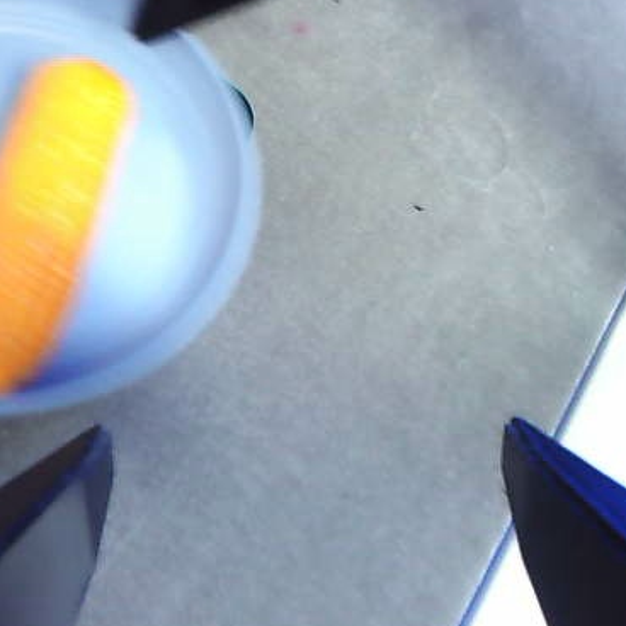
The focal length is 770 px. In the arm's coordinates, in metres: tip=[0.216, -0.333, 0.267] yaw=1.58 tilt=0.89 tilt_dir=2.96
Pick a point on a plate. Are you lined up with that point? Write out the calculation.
Plate: pixel (186, 257)
Where the gripper would land, going straight down: (183, 599)
Offset right in the image ≈ -0.013 m
Offset up in the image ≈ 0.145 m
Image right, in the arm's axes = (cos(yaw), sin(yaw)) = (cos(1.58), sin(1.58)) = (-0.009, 1.000)
Image up, in the arm's axes = (-sin(yaw), cos(yaw)) = (-1.000, -0.009)
Move = offset right · image right + offset up · image up = -0.013 · (-0.009, 1.000) + 0.145 · (-1.000, -0.009) = (-0.145, -0.014) m
Target = tip + move = (0.216, -0.333) + (-0.145, -0.014) = (0.071, -0.347) m
Distance to move = √((-0.145)² + (-0.014)²) = 0.146 m
Lined up (within 0.02 m)? 0.146 ≥ 0.02, so no
